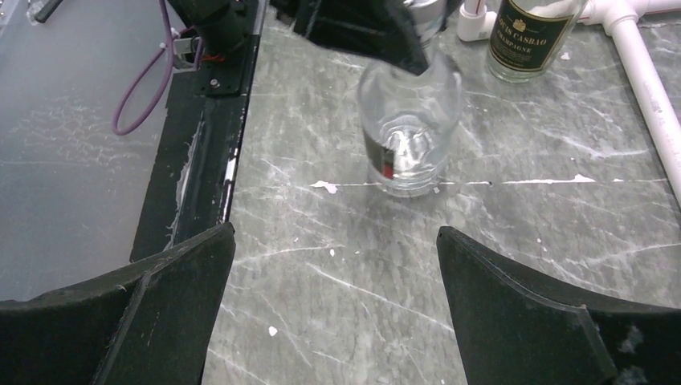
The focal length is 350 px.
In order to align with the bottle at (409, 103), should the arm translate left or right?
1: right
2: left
1
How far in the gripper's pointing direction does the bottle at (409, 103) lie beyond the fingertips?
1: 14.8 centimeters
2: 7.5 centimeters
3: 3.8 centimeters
1
